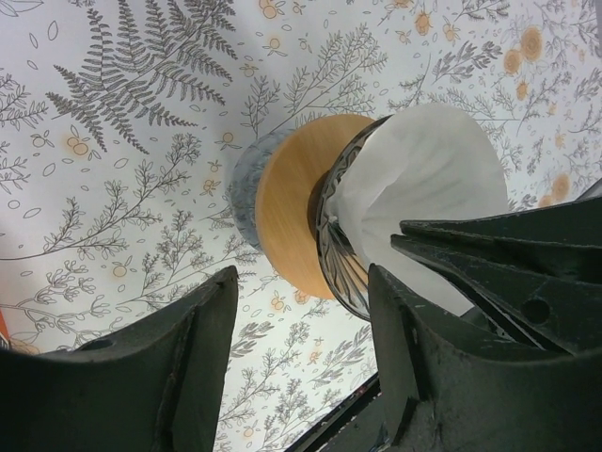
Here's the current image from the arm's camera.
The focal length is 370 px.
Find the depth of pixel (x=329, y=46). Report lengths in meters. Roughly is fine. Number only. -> 0.33
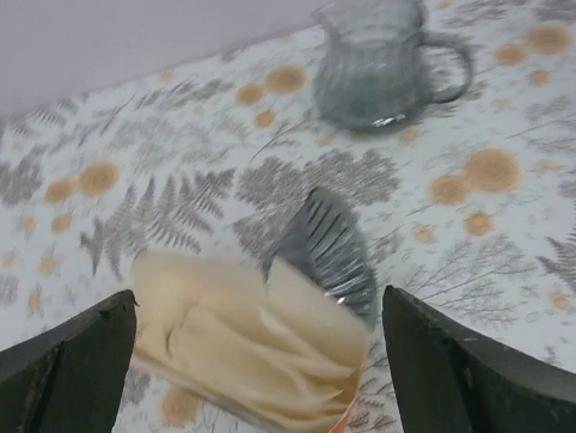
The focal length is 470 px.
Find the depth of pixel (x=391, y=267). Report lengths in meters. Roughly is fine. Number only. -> 0.38
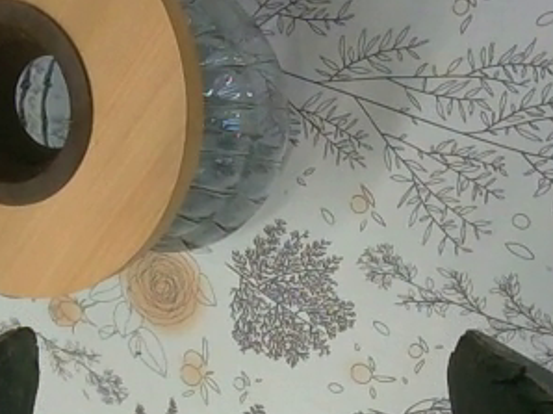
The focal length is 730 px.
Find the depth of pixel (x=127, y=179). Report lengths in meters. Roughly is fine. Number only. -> 0.21
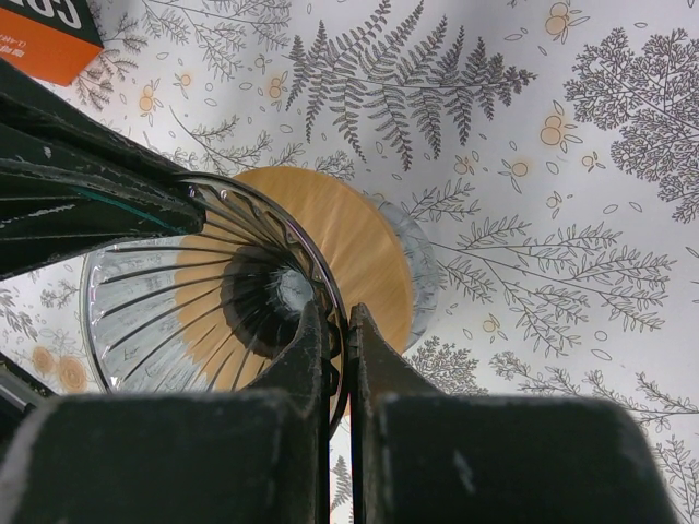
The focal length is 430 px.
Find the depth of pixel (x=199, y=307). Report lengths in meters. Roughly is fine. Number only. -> 0.20
